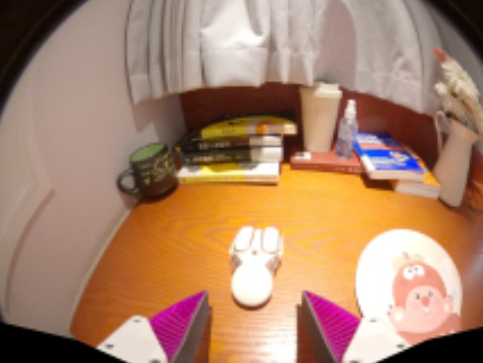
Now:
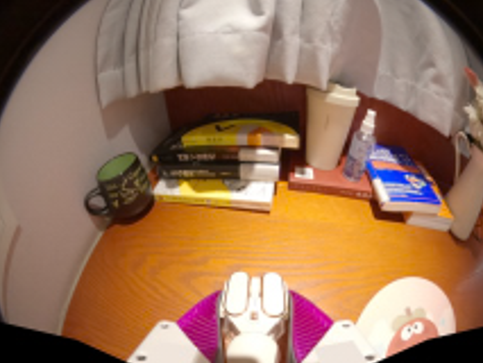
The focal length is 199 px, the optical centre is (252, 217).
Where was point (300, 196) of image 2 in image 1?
[301, 173]
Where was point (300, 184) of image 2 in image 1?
[300, 164]
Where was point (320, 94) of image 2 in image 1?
[309, 90]
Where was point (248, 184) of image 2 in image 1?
[258, 165]
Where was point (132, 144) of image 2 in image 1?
[156, 139]
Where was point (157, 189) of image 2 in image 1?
[181, 173]
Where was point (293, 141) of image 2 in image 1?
[292, 129]
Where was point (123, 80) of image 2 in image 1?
[150, 84]
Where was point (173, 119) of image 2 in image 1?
[188, 121]
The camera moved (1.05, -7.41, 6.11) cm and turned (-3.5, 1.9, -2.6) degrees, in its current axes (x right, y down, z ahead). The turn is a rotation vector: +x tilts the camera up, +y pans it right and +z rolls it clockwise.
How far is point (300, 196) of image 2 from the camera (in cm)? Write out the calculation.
Match in image 1: (301, 173)
Lens distortion: small
With the camera's turn undone = (301, 173) rotated by (3.5, -1.9, 2.6) degrees = (297, 163)
Disparity in y = 163 - 196 = -33 px
Pixels from centre = 163 - 217 = -54 px
Depth = (focal length * move down - pixels from centre * move ahead) / disparity = (199 * (-7.41) - (-54) * 6.11) / (-33) = (-1474.59 - (-329.94)) / (-33) = -1144.65 / (-33) = 34.7 cm
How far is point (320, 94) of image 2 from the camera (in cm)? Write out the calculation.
Match in image 1: (309, 90)
Lens distortion: too large to triangulate
Estimated depth ≈ 24.6 cm
